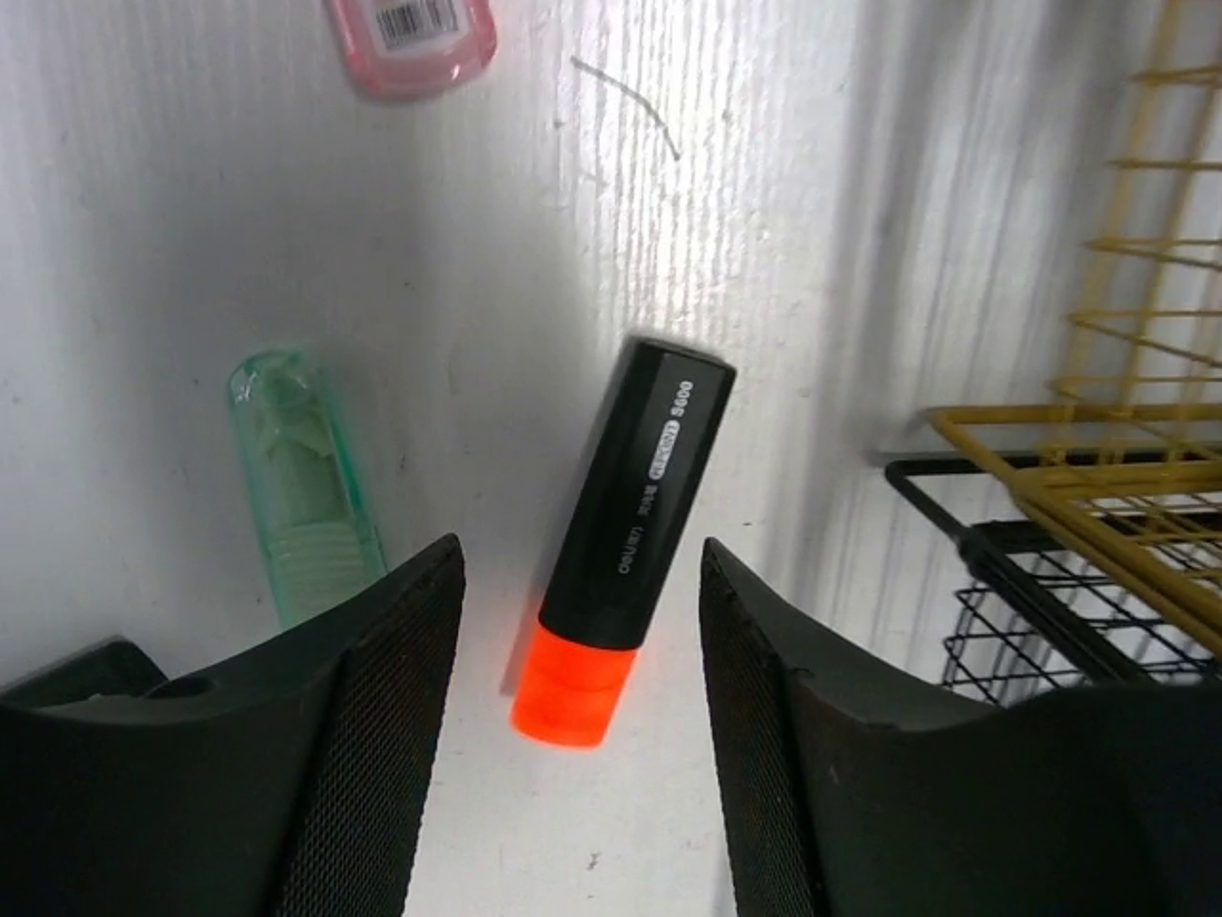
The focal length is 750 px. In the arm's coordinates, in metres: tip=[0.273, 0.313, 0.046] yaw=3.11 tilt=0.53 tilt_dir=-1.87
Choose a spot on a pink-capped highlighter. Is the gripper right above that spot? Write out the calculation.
Pink-capped highlighter: pixel (405, 46)
Spot straight below the gripper: (564, 487)
Gap right in the image ≈ -0.028 m
Gap up in the image ≈ 0.090 m
Image right, in the arm's axes = (cos(yaw), sin(yaw)) = (cos(3.11), sin(3.11)) = (-1.000, 0.032)
Image up, in the arm's axes = (-sin(yaw), cos(yaw)) = (-0.032, -1.000)
Move = gap right × image right + gap up × image up = -0.028 × (-1.000, 0.032) + 0.090 × (-0.032, -1.000) = (0.025, -0.091) m
New position = tip + move = (0.273, 0.313) + (0.025, -0.091) = (0.298, 0.222) m
Distance to move = √(0.025² + (-0.091)²) = 0.094 m
Lined up (within 0.02 m)? 0.094 ≥ 0.02, so no
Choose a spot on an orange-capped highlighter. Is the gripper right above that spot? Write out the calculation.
Orange-capped highlighter: pixel (655, 444)
Spot straight below the gripper: (564, 487)
Gap right in the image ≈ 0.020 m
Gap up in the image ≈ 0.014 m
Image right, in the arm's axes = (cos(yaw), sin(yaw)) = (cos(3.11), sin(3.11)) = (-1.000, 0.032)
Image up, in the arm's axes = (-sin(yaw), cos(yaw)) = (-0.032, -1.000)
Move = gap right × image right + gap up × image up = 0.020 × (-1.000, 0.032) + 0.014 × (-0.032, -1.000) = (-0.020, -0.013) m
New position = tip + move = (0.273, 0.313) + (-0.020, -0.013) = (0.253, 0.300) m
Distance to move = √((-0.020)² + (-0.013)²) = 0.024 m
Lined up (within 0.02 m)? 0.024 ≥ 0.02, so no
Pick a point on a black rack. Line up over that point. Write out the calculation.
Black rack: pixel (1045, 621)
Spot straight below the gripper: (564, 487)
Gap right in the image ≈ 0.078 m
Gap up in the image ≈ -0.003 m
Image right, in the arm's axes = (cos(yaw), sin(yaw)) = (cos(3.11), sin(3.11)) = (-1.000, 0.032)
Image up, in the arm's axes = (-sin(yaw), cos(yaw)) = (-0.032, -1.000)
Move = gap right × image right + gap up × image up = 0.078 × (-1.000, 0.032) + (-0.003) × (-0.032, -1.000) = (-0.078, 0.005) m
New position = tip + move = (0.273, 0.313) + (-0.078, 0.005) = (0.195, 0.318) m
Distance to move = √((-0.078)² + 0.005²) = 0.078 m
Lined up before the move (within 0.02 m)? 0.078 ≥ 0.02, so no
